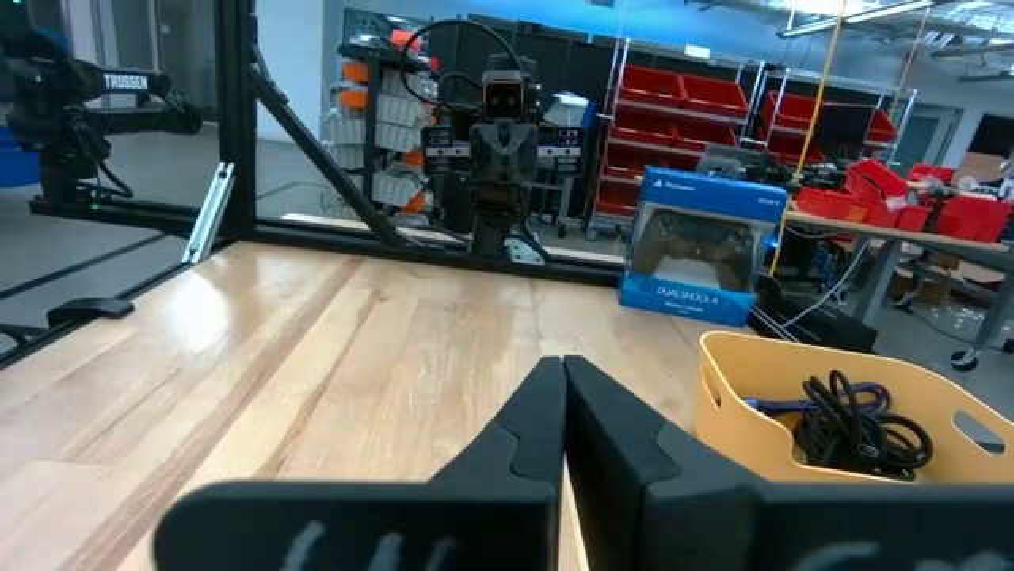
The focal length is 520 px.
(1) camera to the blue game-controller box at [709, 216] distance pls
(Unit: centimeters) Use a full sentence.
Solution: Relative to the camera, the blue game-controller box at [709, 216] sits at a depth of 64.7 centimeters.
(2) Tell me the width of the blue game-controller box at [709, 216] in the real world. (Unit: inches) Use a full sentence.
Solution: Edge to edge, the blue game-controller box at [709, 216] spans 6.7 inches.
